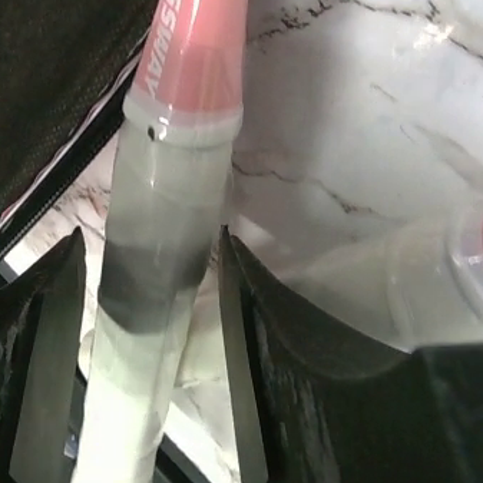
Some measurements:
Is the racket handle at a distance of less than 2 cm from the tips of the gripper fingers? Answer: no
